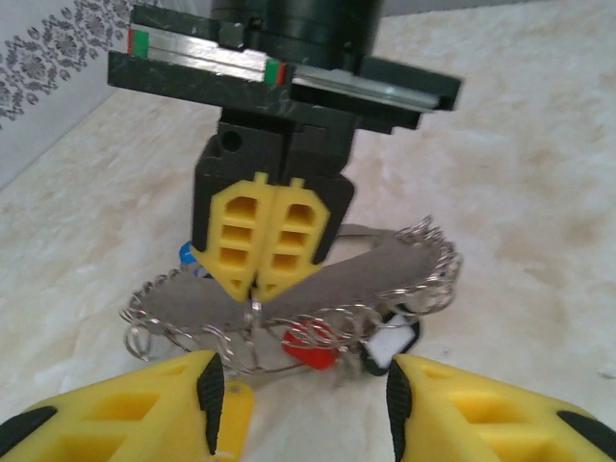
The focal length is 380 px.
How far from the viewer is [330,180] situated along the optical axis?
12.0 centimetres

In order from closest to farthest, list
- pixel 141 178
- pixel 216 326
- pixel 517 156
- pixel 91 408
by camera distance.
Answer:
pixel 91 408 → pixel 216 326 → pixel 517 156 → pixel 141 178

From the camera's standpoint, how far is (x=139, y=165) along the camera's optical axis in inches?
15.39

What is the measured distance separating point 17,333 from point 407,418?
30.5 cm

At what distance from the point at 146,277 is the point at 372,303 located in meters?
0.185

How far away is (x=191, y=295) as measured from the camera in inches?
7.56

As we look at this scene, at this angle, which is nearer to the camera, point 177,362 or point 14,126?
point 177,362

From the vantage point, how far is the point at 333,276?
0.191 metres

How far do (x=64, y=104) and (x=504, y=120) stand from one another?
546 mm

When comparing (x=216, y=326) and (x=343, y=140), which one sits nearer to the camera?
(x=343, y=140)

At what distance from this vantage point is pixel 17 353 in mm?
262

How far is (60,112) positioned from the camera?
20.28 inches

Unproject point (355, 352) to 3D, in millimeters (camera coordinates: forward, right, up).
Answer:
(204, 29, -64)

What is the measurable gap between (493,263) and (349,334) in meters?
0.107

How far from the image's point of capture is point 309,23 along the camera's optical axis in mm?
102

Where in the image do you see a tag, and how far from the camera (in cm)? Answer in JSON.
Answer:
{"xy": [390, 345], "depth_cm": 18.7}

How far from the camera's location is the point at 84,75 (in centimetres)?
54.2

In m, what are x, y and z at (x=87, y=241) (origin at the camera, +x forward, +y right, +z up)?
(0.327, -0.187, -0.006)
